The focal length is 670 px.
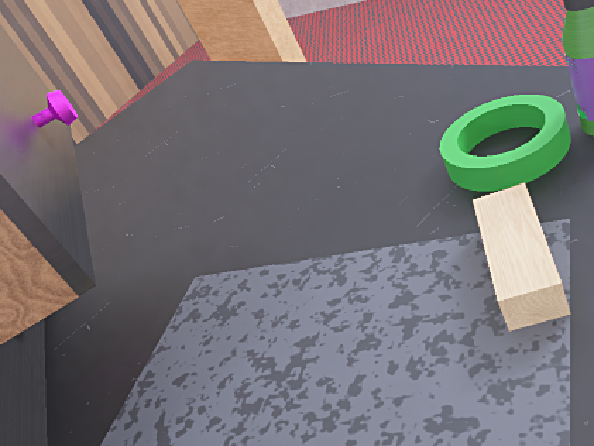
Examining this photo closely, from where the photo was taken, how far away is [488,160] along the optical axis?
1.756 ft

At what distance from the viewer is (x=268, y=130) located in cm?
83.6

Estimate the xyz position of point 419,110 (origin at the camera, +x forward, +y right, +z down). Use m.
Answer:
(0.705, 0.130, -0.118)

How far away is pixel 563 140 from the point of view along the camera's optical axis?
1.743ft

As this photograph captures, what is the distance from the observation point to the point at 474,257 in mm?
488

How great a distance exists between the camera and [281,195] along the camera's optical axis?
693 millimetres

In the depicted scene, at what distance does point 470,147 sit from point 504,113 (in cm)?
4.2

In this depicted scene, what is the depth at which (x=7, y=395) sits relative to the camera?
0.51 m

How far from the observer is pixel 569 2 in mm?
485

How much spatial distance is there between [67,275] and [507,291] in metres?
0.26

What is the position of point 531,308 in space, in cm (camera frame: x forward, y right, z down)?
(40.7, 14.6, 5.3)

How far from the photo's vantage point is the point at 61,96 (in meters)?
0.53
